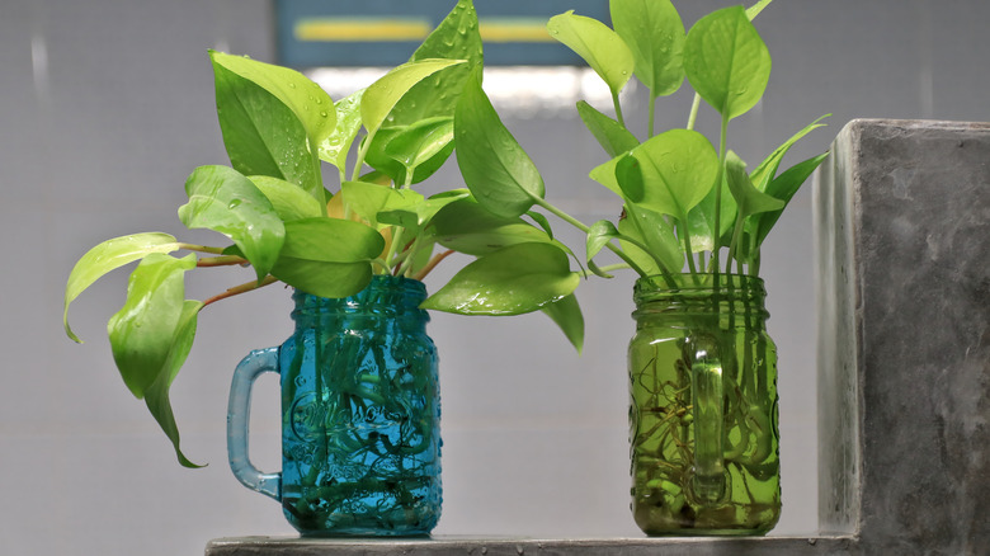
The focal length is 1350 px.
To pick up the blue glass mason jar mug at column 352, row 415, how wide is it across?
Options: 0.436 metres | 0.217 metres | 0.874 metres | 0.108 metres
0.108 metres
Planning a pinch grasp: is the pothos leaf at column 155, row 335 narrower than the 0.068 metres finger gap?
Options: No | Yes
Yes
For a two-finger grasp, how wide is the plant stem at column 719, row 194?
0.003 metres.
